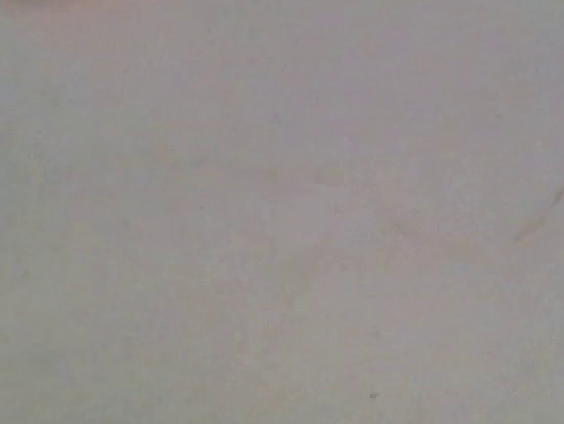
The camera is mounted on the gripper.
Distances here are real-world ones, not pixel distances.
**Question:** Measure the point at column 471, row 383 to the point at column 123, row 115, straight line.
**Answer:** 4.7 in.

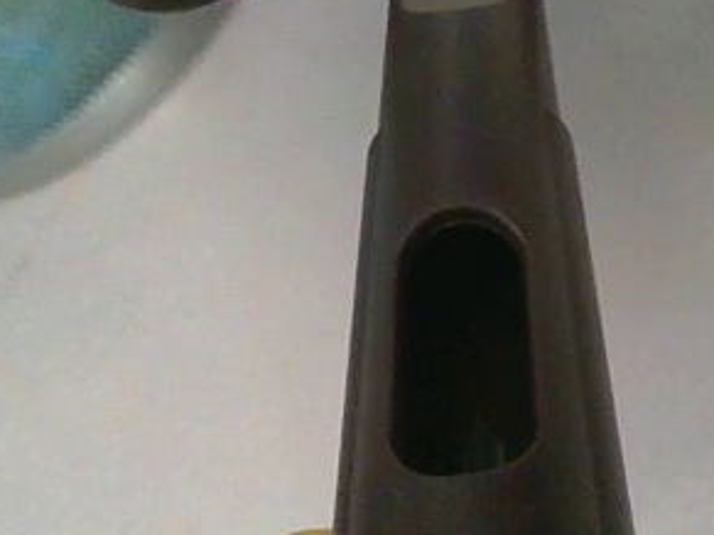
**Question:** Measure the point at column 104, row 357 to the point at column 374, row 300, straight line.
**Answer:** 9.2 in.

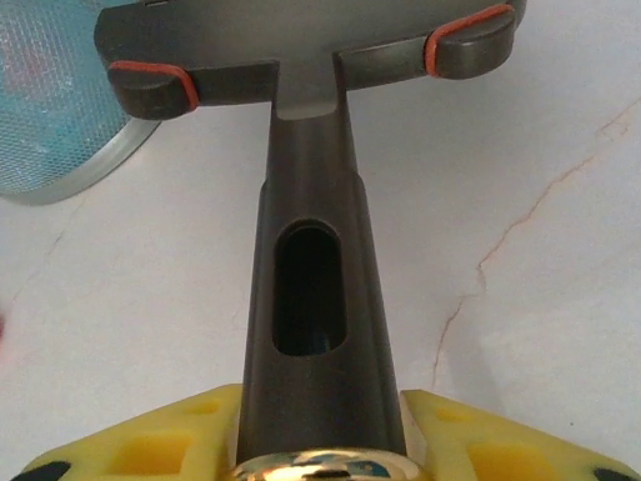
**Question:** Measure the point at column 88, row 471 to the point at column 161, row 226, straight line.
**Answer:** 8.9 in.

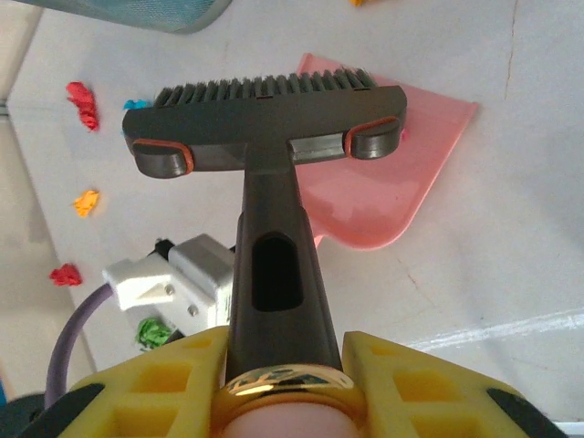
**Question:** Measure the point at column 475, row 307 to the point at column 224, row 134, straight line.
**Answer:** 8.6 in.

